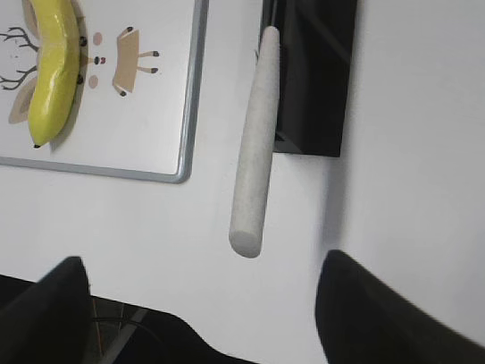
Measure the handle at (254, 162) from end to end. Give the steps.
Real size ≈ 13.1 cm
Opposite edges: (243, 255), (271, 26)
Size in pixels = √((271 - 243)² + (255 - 26)²) = 231 px
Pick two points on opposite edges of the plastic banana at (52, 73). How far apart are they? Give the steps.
Real size ≈ 3.6 cm
Opposite edges: (38, 73), (77, 74)
Size in pixels = √((77 - 38)² + (74 - 73)²) = 39 px
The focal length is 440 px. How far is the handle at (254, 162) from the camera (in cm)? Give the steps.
Distance = focal length · real size / size in pixels = 440 · 13.1 / 231 = 25.0 cm
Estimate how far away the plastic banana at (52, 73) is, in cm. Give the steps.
Distance = focal length · real size / size in pixels = 440 · 3.6 / 39 = 40.6 cm
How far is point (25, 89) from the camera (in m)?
0.46
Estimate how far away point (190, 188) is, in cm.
40.9
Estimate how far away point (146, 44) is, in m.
0.42
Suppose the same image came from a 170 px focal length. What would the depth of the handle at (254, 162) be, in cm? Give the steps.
Distance = focal length · real size / size in pixels = 170 · 13.1 / 231 = 9.6 cm
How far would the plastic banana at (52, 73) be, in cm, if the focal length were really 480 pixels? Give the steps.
Distance = focal length · real size / size in pixels = 480 · 3.6 / 39 = 44.3 cm
